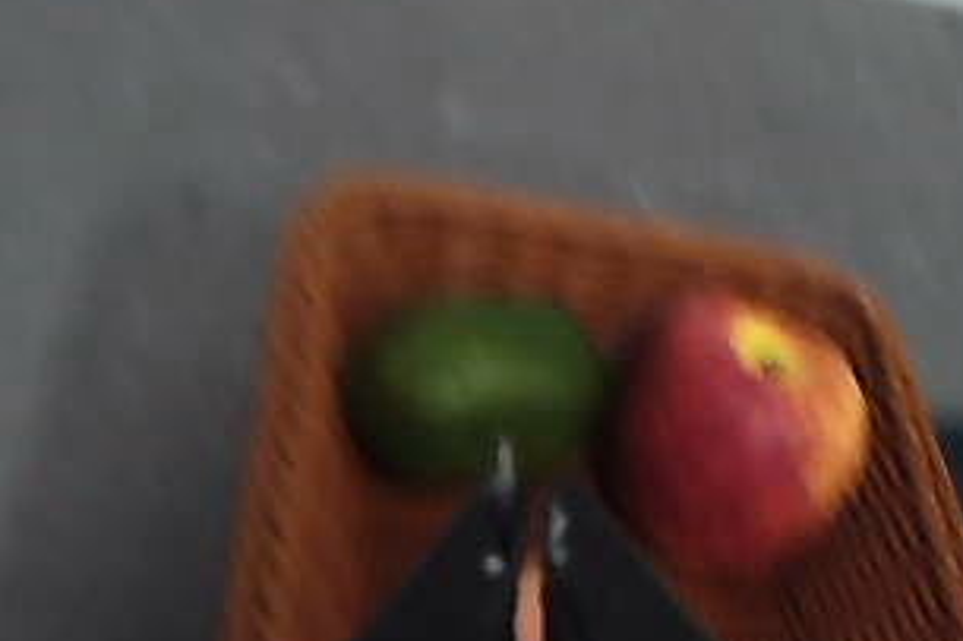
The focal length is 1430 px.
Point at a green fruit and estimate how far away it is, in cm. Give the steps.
Pixel: (456, 380)
Endpoints: (345, 391), (604, 391)
Apparent span = 604 - 345 = 259 px
Actual span: about 7.4 cm
Depth = focal length * actual span / apparent span = 1430 * 7.4 / 259 = 40.9 cm
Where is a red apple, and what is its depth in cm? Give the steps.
Pixel: (737, 459)
Endpoints: (692, 567), (786, 316)
Apparent span = sqrt((786 - 692)^2 + (567 - 316)^2) = 268 px
Actual span: about 7.8 cm
Depth = focal length * actual span / apparent span = 1430 * 7.8 / 268 = 41.6 cm
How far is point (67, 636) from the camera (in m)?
0.37
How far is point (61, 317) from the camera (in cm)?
45.2
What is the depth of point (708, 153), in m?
0.62
